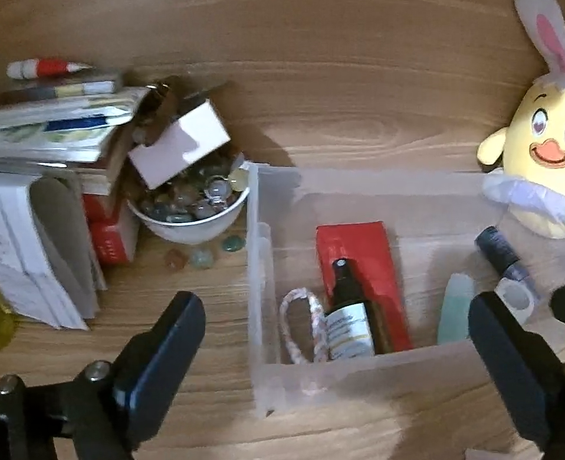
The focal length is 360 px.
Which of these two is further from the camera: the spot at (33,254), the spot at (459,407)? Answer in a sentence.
Given the spot at (33,254) and the spot at (459,407), the farther one from the lens is the spot at (459,407).
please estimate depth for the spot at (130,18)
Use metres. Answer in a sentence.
The camera is separated from the spot at (130,18) by 0.243 metres.
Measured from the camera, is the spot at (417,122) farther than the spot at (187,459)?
Yes.
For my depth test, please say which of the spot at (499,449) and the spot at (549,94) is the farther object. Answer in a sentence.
Of the spot at (499,449) and the spot at (549,94), the one sitting further away is the spot at (549,94).
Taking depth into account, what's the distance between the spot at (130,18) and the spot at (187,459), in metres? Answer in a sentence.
The spot at (130,18) and the spot at (187,459) are 0.321 metres apart.
